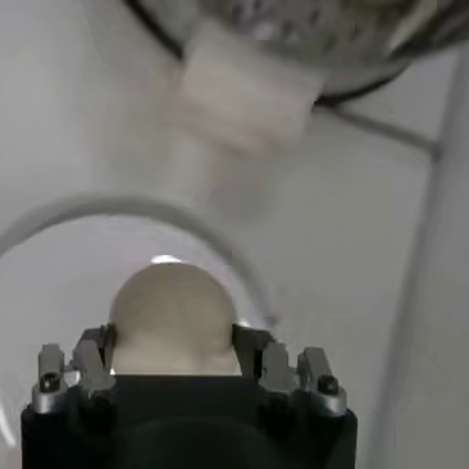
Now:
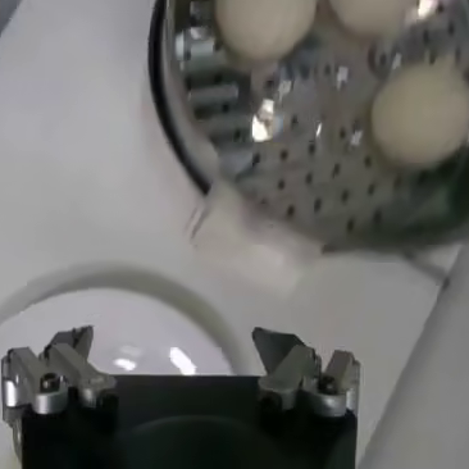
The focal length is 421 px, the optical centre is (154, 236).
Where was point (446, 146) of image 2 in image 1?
out of view
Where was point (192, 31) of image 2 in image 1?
out of view
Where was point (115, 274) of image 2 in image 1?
[97, 204]
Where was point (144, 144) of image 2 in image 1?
[99, 59]
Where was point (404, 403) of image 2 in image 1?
[419, 283]
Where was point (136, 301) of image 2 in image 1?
[126, 224]
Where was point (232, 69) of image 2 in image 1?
out of view
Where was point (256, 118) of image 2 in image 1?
out of view
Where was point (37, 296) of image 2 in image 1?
[16, 243]
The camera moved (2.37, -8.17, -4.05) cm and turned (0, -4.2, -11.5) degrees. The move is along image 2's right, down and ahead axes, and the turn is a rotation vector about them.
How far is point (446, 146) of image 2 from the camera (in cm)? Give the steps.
Match in image 1: out of view, so can't triangulate
Estimated depth ≈ 31.7 cm
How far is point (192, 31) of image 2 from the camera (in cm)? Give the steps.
Match in image 1: out of view, so can't triangulate
Estimated depth ≈ 32.0 cm
